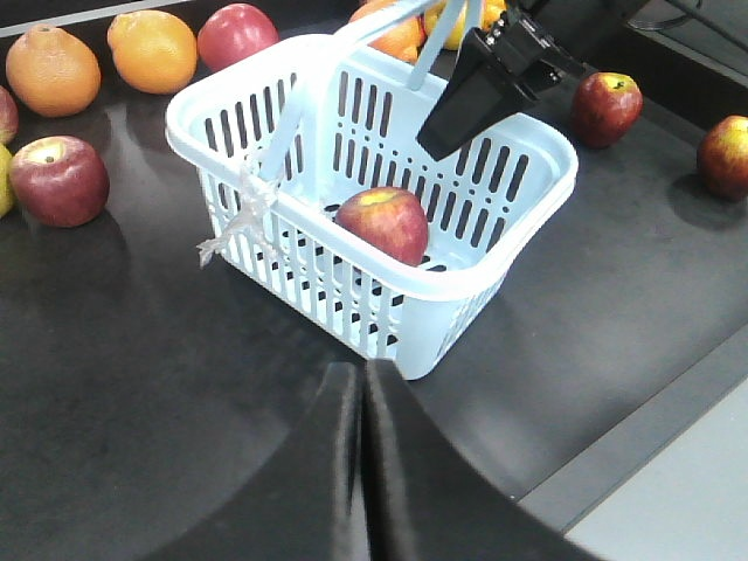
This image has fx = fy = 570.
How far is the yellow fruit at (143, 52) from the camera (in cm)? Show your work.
True size ~ 9.2 cm
Opposite edges: (113, 58), (196, 44)
Size in the image = sqrt((196 - 113)**2 + (58 - 44)**2) = 84 px
Depth = focal length * true size / size in the image = 570 * 9.2 / 84 = 62.4 cm
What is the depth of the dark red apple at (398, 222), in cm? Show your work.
True size ~ 7.3 cm
Opposite edges: (353, 195), (427, 240)
Size in the image = sqrt((427 - 353)**2 + (240 - 195)**2) = 87 px
Depth = focal length * true size / size in the image = 570 * 7.3 / 87 = 47.8 cm
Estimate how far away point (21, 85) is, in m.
0.601
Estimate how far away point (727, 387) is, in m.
0.375
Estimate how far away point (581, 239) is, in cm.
55.8
